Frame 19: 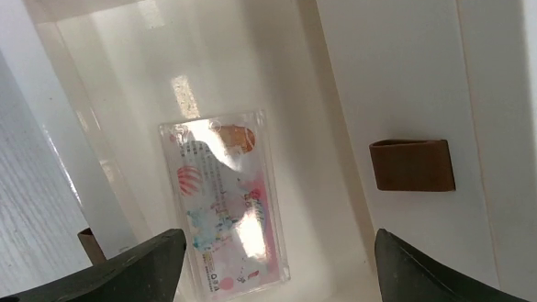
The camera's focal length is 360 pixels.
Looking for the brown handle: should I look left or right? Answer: right
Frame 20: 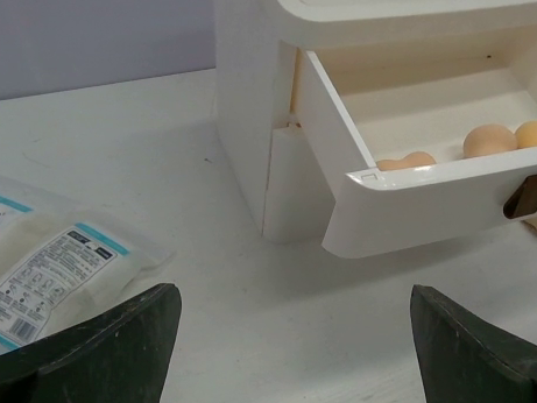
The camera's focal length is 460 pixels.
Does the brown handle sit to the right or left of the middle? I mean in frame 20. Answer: right
